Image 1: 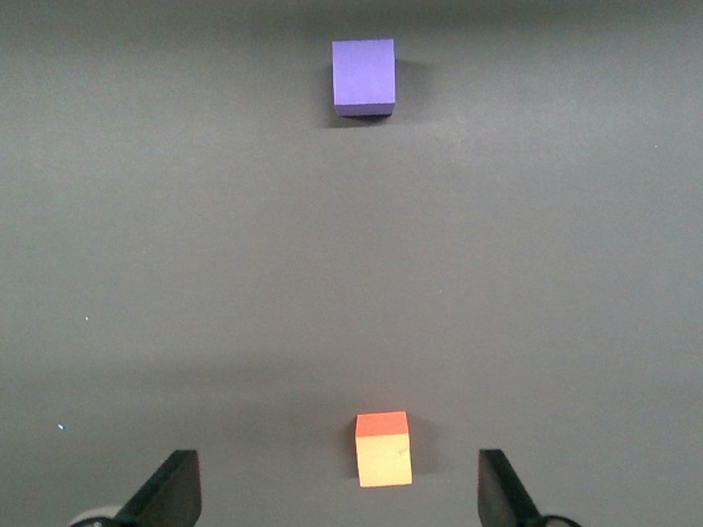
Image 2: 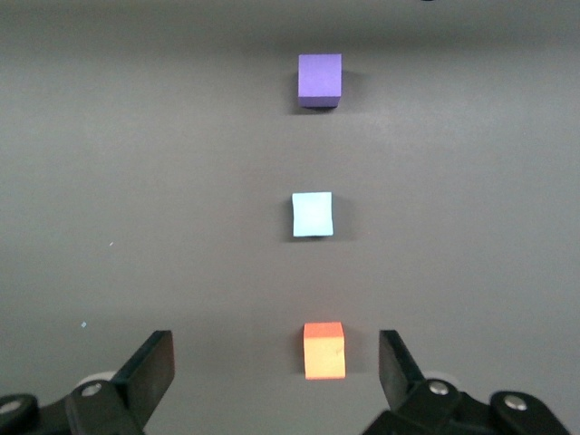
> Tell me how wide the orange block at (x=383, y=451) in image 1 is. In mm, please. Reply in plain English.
The orange block at (x=383, y=451) in image 1: about 63 millimetres.
